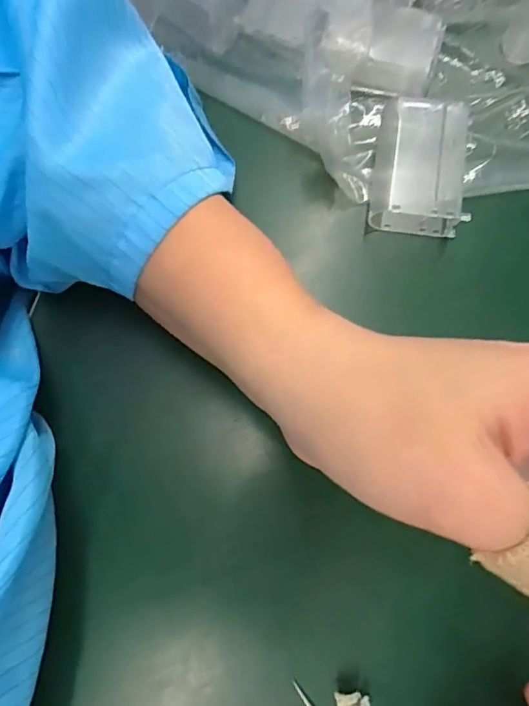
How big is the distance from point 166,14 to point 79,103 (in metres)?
0.13

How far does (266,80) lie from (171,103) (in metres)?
0.08

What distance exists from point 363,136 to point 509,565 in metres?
0.21

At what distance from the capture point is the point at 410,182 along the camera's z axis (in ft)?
0.73

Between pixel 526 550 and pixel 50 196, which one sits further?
pixel 50 196

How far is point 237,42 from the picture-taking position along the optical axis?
10.58 inches

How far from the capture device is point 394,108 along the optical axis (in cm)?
23.3

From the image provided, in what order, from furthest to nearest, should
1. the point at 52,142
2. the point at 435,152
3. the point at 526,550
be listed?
the point at 435,152, the point at 52,142, the point at 526,550

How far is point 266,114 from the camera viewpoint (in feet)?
0.84

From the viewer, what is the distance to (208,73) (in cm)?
26.0

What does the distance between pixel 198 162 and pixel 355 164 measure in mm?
96

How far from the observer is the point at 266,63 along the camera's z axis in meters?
0.26

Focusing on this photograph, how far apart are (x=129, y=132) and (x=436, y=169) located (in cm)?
13.2

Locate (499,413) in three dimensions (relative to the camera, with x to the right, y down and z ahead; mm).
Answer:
(57, 15, 124)

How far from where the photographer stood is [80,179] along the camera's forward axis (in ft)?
0.54

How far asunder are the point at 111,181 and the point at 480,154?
0.584 feet

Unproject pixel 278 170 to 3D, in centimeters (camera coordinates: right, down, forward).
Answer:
(0.7, -9.3, 25.9)

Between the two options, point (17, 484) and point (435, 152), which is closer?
point (17, 484)

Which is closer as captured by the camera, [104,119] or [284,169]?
[104,119]

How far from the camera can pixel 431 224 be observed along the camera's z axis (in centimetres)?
24.1

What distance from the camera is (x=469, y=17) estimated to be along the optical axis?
0.26 meters

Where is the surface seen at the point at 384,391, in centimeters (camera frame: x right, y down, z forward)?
(3.1, 1.0, 12.9)

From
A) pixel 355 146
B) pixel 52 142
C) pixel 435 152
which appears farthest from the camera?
pixel 355 146
